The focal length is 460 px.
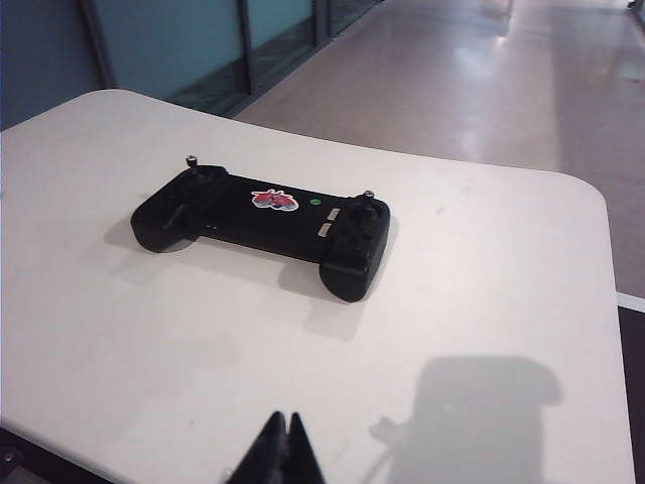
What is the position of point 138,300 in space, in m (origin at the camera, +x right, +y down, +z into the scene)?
(-0.153, 0.049, 0.371)

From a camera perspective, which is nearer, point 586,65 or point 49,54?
point 49,54

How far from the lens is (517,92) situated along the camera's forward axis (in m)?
2.73

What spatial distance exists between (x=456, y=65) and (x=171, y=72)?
1.99 m

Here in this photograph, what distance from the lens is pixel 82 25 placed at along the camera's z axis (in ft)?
4.69

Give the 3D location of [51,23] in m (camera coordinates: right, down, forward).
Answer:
(-0.805, -0.632, 1.335)

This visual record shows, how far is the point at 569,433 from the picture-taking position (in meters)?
0.29

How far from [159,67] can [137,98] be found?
127.7 cm

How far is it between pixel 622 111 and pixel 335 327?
2.82 m

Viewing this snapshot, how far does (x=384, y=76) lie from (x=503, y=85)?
28.66 inches

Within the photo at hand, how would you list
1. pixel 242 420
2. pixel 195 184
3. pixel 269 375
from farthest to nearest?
1. pixel 195 184
2. pixel 269 375
3. pixel 242 420

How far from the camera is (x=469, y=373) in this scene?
322mm

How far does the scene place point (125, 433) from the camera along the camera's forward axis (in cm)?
28.6

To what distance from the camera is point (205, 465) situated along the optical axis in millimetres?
271

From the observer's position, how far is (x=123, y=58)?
1626 mm

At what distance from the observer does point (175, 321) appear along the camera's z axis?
0.35 metres

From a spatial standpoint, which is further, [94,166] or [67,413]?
[94,166]

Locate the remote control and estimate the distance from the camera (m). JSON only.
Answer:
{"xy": [263, 227], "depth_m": 0.405}
